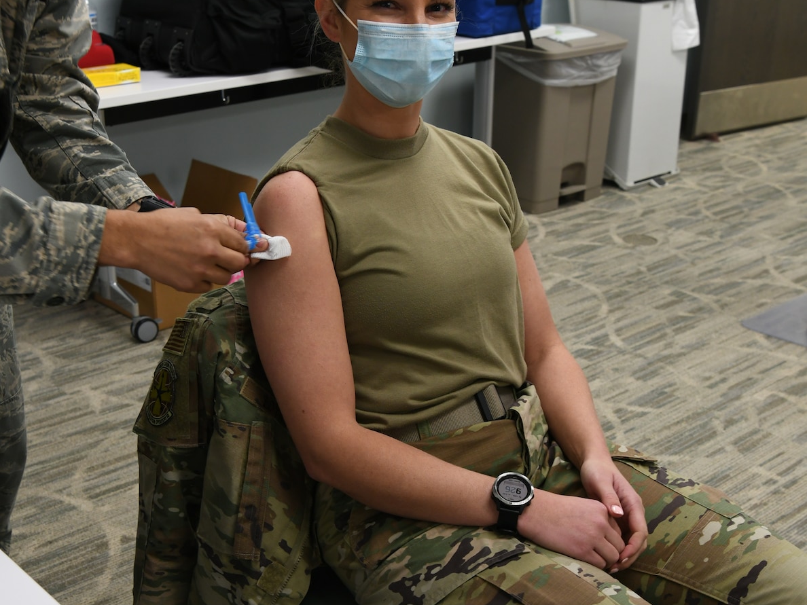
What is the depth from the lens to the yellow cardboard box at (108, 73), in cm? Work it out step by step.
Edge pixels: (85, 75), (139, 68)
Physical size across the view ~ 16.6 cm
Size in pixels = sqrt((139 - 85)**2 + (75 - 68)**2) = 54 px
Focal length ~ 1010 px
Distance = focal length * physical size / size in pixels = 1010 * 16.6 / 54 = 310.5 cm
